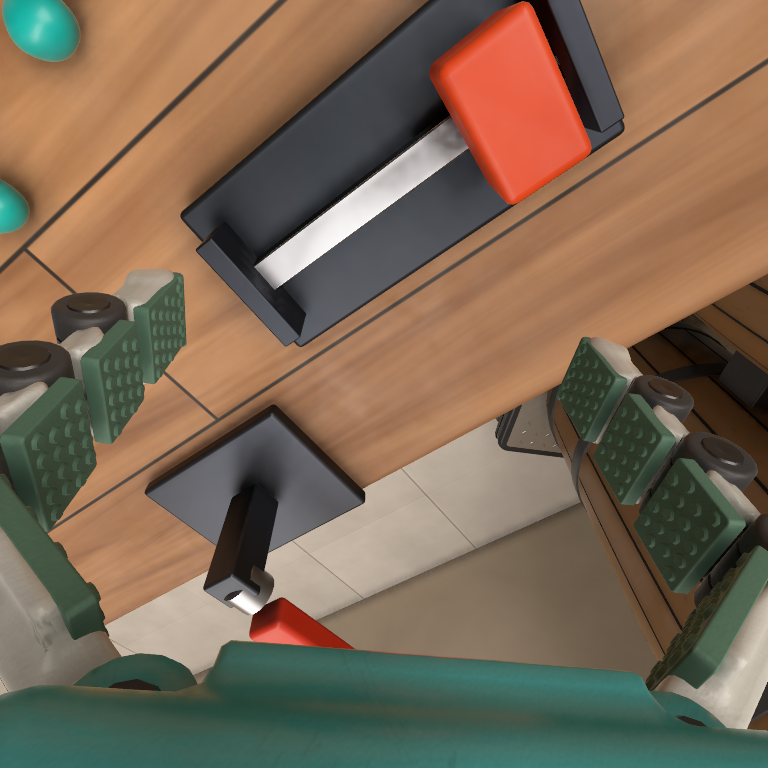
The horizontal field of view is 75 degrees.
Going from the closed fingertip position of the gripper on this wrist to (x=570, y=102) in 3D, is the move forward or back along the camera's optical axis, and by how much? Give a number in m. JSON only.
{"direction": "forward", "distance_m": 0.020}

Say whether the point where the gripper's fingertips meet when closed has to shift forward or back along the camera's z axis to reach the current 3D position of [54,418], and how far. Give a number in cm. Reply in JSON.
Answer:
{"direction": "back", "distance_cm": 6.5}

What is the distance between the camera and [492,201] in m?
0.23

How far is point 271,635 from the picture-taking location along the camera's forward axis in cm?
29.3

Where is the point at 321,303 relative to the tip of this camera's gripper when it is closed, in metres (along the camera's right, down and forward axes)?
(-0.033, -0.029, 0.112)

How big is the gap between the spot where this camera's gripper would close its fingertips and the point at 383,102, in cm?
12.3

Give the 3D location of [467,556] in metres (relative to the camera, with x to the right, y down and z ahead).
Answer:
(0.269, 0.556, 1.596)

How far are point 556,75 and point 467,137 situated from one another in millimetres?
35

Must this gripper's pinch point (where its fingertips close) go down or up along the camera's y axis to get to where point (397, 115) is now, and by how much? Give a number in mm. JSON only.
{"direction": "up", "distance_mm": 102}

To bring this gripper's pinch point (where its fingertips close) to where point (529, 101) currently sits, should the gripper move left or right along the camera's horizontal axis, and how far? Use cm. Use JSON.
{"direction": "right", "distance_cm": 4.9}

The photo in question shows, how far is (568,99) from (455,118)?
0.133 feet

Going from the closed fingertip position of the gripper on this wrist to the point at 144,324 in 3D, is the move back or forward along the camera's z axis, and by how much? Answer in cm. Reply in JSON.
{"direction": "back", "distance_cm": 3.0}

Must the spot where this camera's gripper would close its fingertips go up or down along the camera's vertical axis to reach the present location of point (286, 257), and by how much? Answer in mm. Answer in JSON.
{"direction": "up", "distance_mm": 46}

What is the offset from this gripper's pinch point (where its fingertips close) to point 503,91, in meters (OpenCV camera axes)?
(0.040, -0.085, 0.017)

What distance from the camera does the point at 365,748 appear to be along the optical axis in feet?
0.12

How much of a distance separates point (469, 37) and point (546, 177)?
5.5 cm

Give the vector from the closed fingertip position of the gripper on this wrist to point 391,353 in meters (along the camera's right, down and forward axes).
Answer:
(0.004, -0.005, 0.150)

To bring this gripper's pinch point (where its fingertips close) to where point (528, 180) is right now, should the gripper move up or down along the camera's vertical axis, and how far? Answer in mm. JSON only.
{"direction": "up", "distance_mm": 61}

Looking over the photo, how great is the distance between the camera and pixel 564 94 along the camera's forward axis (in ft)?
0.55

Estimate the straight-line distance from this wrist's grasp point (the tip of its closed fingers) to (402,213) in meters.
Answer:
0.11
